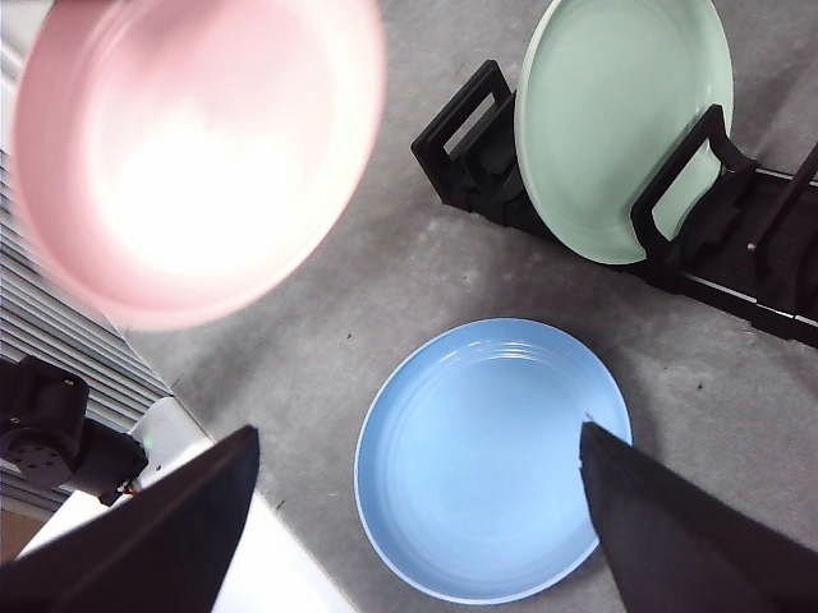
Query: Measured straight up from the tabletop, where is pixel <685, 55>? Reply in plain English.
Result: It's 9 centimetres up.
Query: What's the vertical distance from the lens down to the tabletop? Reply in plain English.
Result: It's 38 centimetres up.
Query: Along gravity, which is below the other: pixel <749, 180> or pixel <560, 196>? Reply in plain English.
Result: It's pixel <749, 180>.
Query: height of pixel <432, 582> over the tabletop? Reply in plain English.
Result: It's 2 centimetres up.
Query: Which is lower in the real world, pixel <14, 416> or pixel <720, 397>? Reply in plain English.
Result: It's pixel <720, 397>.
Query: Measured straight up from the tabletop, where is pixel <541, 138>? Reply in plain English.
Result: It's 14 centimetres up.
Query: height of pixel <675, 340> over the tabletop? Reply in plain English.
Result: Its height is 0 centimetres.
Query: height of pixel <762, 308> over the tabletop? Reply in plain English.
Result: It's 2 centimetres up.
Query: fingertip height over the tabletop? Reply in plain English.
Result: The tips are 28 centimetres up.
